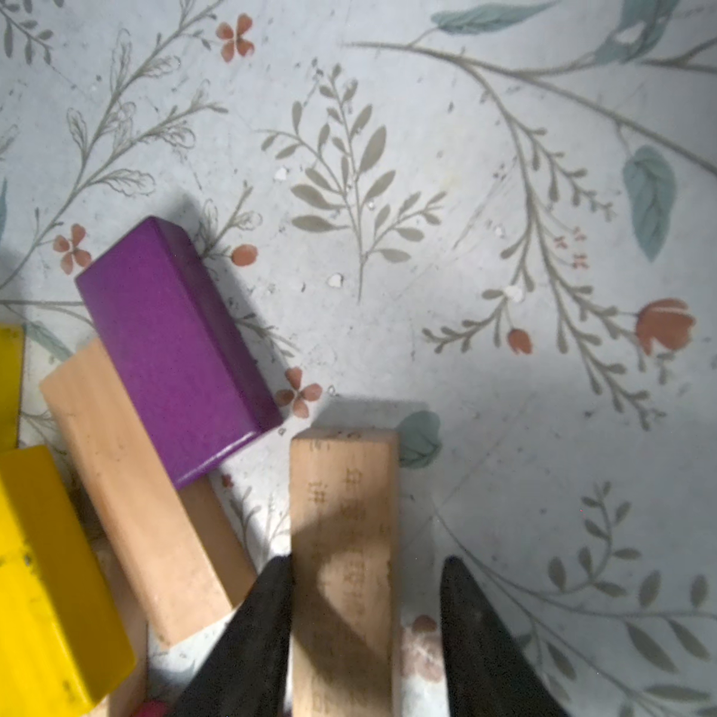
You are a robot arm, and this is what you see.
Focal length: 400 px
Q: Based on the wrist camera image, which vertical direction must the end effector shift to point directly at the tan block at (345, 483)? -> up
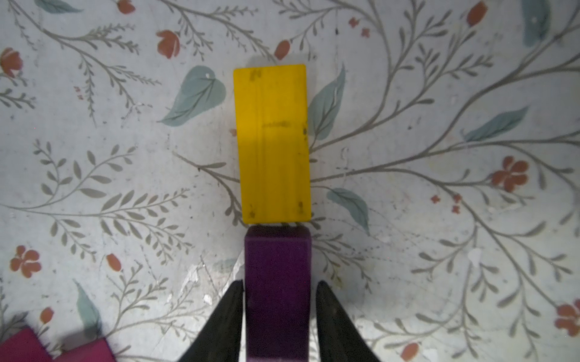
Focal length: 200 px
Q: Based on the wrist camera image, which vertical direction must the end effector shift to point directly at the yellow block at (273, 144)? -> up
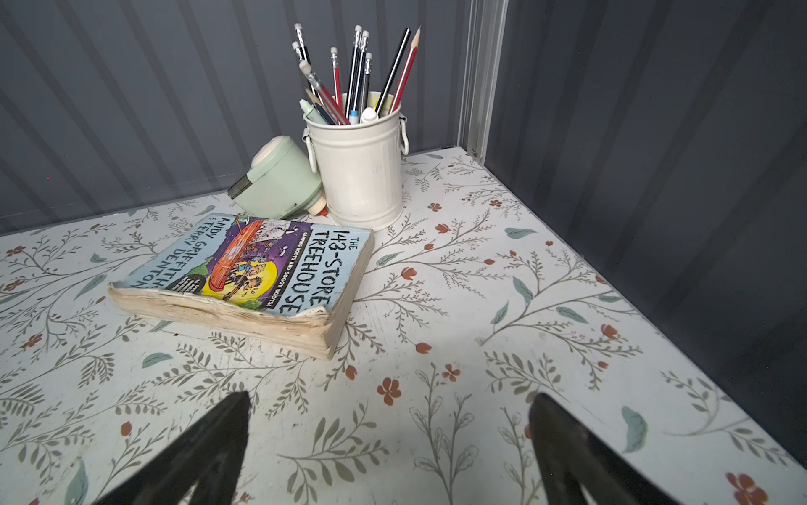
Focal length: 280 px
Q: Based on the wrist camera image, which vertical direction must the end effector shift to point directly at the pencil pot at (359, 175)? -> up
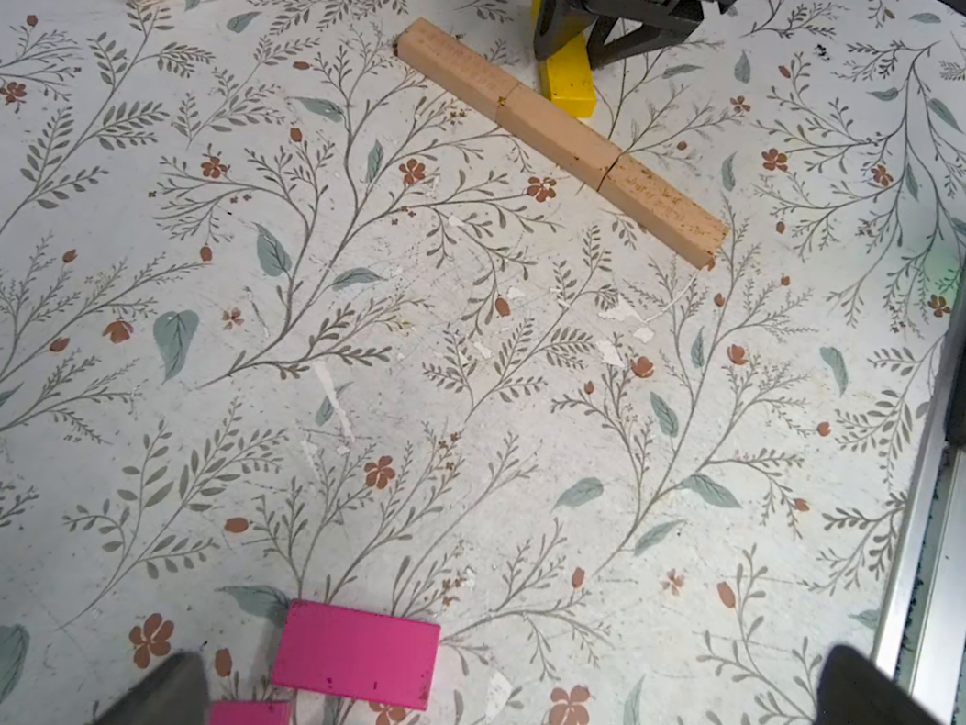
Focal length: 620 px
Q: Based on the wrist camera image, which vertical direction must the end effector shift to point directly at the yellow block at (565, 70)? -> up
